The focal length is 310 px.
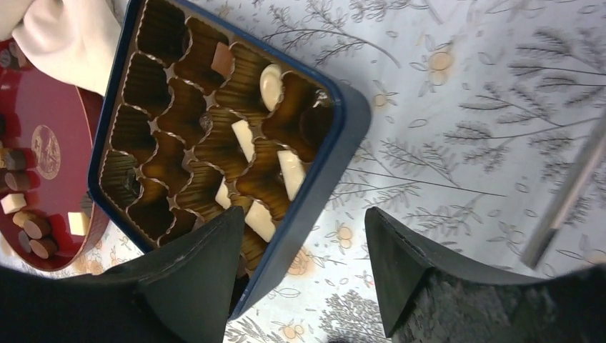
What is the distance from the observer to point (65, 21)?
29.1cm

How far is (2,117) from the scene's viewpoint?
0.44 meters

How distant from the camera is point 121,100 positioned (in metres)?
0.24

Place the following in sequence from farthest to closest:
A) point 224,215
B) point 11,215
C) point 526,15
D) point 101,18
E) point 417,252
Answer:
1. point 11,215
2. point 101,18
3. point 526,15
4. point 224,215
5. point 417,252

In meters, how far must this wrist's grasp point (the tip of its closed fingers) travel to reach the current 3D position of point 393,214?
0.09

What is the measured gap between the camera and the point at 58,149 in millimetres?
384

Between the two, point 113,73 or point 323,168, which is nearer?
point 323,168

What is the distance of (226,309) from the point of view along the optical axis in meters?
0.12

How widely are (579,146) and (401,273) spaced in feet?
0.46

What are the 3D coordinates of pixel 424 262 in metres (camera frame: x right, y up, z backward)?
(0.031, -0.023, -0.080)

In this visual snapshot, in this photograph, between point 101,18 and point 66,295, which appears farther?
point 101,18

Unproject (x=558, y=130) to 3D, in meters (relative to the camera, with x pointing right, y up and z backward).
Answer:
(0.135, 0.024, -0.164)

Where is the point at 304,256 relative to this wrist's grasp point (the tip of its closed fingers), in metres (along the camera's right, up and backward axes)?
(0.000, -0.046, -0.096)

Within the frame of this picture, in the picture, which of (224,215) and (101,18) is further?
(101,18)

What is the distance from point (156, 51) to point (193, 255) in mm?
205

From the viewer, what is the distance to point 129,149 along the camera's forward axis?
0.856ft

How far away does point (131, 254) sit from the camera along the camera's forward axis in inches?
13.74

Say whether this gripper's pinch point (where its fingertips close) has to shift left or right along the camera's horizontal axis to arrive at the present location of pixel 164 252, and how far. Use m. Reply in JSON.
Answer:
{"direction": "left", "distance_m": 0.041}

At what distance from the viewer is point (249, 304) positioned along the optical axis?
0.21 m

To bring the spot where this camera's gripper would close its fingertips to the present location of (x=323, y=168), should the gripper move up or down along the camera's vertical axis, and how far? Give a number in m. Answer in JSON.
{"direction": "up", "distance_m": 0.022}

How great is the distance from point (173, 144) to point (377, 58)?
170 mm

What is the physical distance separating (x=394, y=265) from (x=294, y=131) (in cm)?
12.7

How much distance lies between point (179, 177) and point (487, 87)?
0.753 feet

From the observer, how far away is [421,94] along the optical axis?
7.58 inches

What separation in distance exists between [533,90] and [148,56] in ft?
0.84

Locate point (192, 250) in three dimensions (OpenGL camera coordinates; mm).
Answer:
(-33, -22, -90)

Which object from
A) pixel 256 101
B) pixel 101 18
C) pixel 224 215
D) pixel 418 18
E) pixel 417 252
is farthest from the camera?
pixel 101 18
